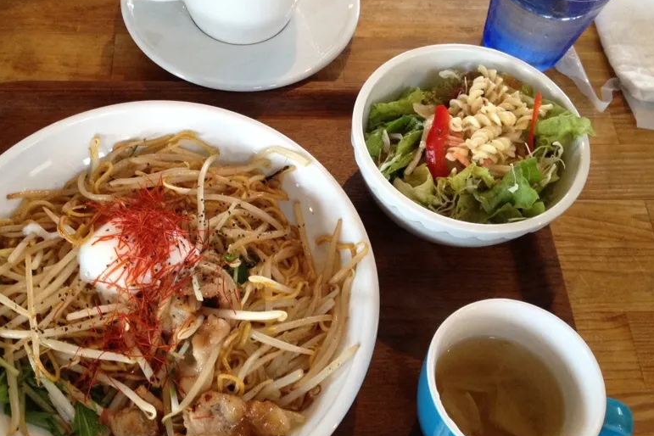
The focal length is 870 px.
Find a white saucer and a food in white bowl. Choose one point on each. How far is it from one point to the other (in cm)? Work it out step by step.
White saucer: pixel (255, 60), depth ≈ 54.3 cm
Food in white bowl: pixel (469, 145), depth ≈ 47.6 cm
Offset in the image plane ≈ 13.0 cm
Depth offset = 54.3 − 47.6 = 6.7 cm
Straight-line distance = √(offset in the image plane² + depth offset²) = √(13.0² + 6.7²) = 14.6 cm
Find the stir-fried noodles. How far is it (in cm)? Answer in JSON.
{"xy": [152, 308], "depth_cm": 45.1}
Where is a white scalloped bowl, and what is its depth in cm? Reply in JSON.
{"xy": [427, 75], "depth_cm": 50.9}
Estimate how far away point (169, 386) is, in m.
0.442
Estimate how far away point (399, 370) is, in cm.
46.2
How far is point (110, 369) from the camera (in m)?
0.444
